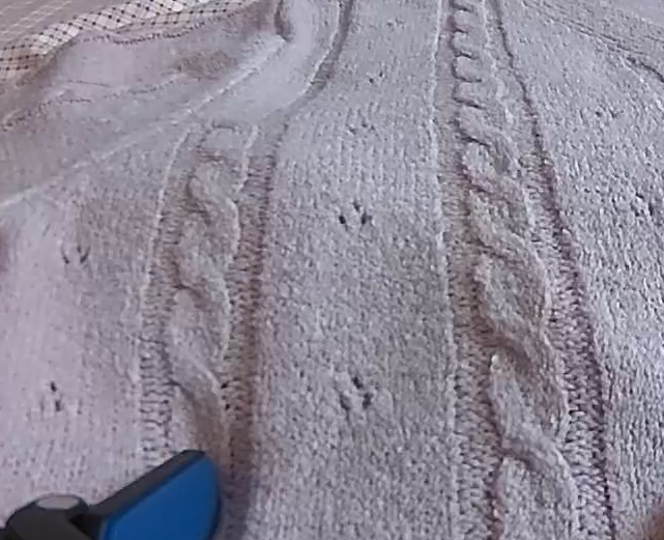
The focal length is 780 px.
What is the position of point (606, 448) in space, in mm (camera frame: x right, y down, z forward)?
(48, 32, 126)

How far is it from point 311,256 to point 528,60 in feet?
0.441

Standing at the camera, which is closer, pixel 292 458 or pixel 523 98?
pixel 292 458

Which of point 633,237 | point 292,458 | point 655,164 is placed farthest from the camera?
point 655,164

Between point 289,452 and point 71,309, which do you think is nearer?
point 289,452

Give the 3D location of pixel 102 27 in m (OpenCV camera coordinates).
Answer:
(-0.136, -0.137, 0.415)

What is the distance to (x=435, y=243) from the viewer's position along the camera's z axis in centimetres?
18.1

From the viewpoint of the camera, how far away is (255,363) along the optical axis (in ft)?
0.526

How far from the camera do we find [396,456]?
13.5cm

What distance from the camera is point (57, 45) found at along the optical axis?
16.08 inches

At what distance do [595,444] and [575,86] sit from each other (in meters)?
0.150

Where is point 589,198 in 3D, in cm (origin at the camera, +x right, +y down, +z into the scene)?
(6.4, -1.8, 18.5)

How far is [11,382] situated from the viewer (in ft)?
0.537

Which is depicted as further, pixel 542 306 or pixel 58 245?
pixel 58 245

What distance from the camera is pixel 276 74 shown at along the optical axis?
29.3 cm

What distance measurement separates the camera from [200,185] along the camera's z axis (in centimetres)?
22.0

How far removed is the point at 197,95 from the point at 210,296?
0.126m

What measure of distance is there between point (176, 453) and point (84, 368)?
1.46 inches

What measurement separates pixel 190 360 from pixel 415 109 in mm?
122

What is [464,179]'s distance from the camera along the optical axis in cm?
20.4

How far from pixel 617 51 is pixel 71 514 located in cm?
25.0

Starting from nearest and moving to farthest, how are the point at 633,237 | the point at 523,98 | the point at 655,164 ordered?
the point at 633,237 < the point at 655,164 < the point at 523,98

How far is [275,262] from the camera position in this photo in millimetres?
185
